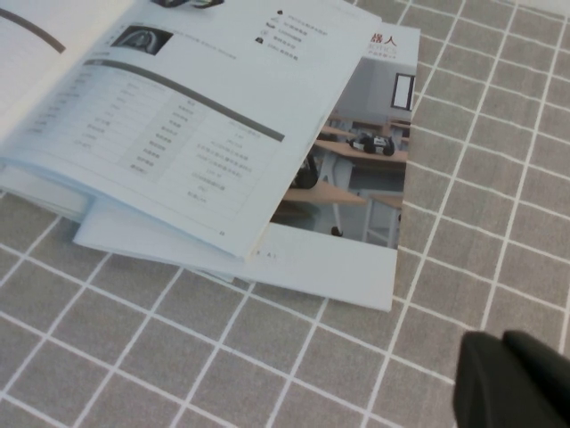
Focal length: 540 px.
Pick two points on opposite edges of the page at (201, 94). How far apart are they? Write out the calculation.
Physical span: about 19.5 cm
Edges: (104, 40), (306, 153)
Apparent span = sqrt((306 - 104)^2 + (153 - 40)^2) = 231 px
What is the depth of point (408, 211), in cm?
39.8
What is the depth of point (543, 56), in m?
0.503
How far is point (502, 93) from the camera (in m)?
0.474
